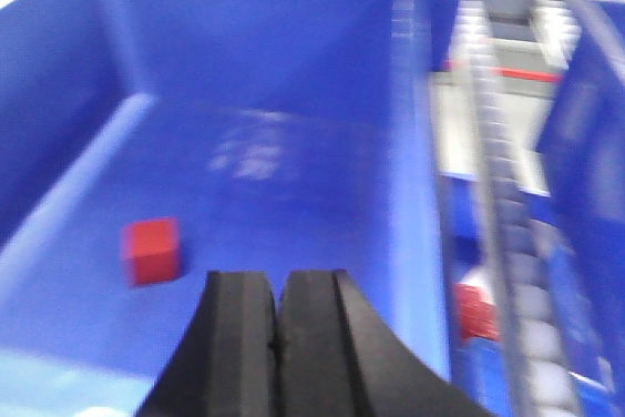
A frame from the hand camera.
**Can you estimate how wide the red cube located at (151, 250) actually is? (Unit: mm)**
It measures about 42 millimetres.

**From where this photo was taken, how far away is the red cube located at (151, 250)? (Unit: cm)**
Depth: 41.1 centimetres.

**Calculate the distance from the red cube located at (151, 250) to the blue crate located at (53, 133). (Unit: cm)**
Best guess: 19.6 centimetres.

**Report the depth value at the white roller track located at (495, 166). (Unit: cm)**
Looks like 59.3 centimetres.

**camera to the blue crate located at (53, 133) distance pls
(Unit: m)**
Somewhere near 0.533 metres.

